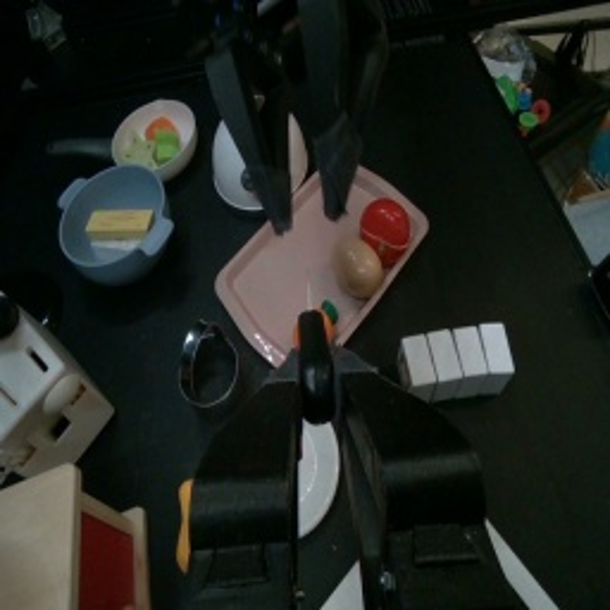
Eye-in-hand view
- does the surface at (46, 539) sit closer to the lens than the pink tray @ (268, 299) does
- yes
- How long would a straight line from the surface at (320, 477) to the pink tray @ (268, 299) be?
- Looks like 157 mm.
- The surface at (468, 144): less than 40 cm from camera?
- no
